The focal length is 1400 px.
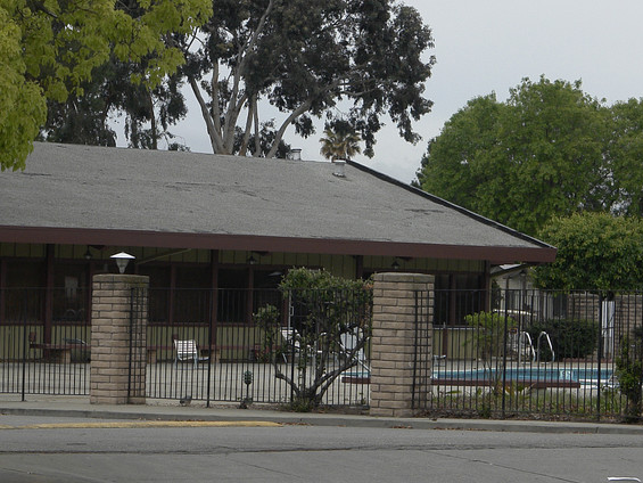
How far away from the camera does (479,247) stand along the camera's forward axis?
32672mm

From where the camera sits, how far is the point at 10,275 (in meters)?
30.9

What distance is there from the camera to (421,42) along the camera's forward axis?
53.4 meters

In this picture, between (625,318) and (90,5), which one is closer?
(90,5)

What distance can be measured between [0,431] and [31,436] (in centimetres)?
102

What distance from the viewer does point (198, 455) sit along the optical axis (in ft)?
46.1

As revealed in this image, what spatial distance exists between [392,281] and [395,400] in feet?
5.13

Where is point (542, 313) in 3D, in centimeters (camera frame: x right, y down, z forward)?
(299, 98, 1879)

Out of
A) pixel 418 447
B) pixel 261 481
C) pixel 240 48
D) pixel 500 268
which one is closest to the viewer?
pixel 261 481

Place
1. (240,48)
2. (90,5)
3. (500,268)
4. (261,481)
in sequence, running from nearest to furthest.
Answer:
(261,481) → (90,5) → (500,268) → (240,48)

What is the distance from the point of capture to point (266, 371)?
2096cm

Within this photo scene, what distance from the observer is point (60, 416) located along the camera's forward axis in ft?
63.8

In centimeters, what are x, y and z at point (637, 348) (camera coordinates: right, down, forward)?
(409, 138, 1781)

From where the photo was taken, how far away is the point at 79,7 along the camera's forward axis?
59.1 ft

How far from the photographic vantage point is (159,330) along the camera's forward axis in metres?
30.9

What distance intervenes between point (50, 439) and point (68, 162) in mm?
20918

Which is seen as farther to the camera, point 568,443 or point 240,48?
point 240,48

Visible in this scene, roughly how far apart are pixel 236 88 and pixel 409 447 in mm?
38857

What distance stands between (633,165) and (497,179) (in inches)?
235

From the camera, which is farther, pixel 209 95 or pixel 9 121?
pixel 209 95

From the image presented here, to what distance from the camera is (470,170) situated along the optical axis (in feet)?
205

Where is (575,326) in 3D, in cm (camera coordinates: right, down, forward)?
(351, 118, 1916)

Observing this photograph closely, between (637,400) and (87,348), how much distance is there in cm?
1419
